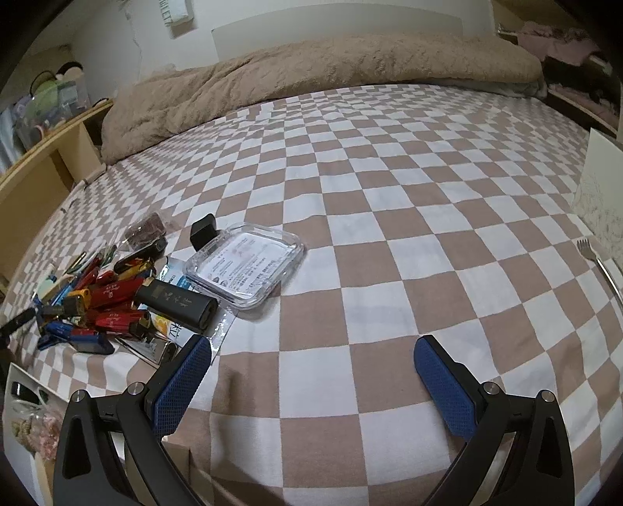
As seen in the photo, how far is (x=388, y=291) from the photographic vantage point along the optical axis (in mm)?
142

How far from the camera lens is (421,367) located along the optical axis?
0.324 feet

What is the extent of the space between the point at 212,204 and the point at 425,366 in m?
0.26

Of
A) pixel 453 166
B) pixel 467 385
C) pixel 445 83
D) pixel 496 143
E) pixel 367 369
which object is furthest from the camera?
pixel 445 83

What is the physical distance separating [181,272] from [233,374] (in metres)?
0.10

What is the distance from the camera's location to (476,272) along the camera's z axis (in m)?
0.14

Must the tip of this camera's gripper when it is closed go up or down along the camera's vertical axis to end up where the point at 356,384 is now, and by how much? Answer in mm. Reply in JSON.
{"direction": "down", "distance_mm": 22}

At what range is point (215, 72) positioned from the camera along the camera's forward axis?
2.002 feet

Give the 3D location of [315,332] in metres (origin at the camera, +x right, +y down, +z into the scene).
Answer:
(0.001, 0.037, 0.133)

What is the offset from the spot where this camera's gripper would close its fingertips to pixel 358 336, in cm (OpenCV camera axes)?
(2.3, 0.1, -0.2)

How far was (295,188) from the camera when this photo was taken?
24.2cm

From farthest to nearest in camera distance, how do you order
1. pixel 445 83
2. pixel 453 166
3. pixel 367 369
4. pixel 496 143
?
pixel 445 83, pixel 496 143, pixel 453 166, pixel 367 369

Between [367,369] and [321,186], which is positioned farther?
[321,186]

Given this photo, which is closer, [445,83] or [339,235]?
[339,235]

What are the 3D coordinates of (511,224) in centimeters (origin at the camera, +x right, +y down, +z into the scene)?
(17.6, -3.9, 15.8)

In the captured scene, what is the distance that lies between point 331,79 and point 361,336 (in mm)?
769

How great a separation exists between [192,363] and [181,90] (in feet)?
3.15

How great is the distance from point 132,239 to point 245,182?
6.07 inches

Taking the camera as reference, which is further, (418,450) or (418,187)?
(418,187)

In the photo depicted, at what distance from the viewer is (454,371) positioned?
7.4cm

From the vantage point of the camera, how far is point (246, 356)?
129mm

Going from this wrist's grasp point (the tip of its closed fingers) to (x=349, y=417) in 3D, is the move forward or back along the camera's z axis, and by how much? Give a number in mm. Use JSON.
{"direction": "back", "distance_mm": 31}

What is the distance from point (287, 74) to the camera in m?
0.58

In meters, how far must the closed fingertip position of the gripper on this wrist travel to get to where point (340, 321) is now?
0.02

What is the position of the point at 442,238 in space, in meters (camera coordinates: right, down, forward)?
(0.098, -0.022, 0.163)

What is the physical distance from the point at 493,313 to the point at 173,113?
98.6 centimetres

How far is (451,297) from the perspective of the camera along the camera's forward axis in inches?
5.11
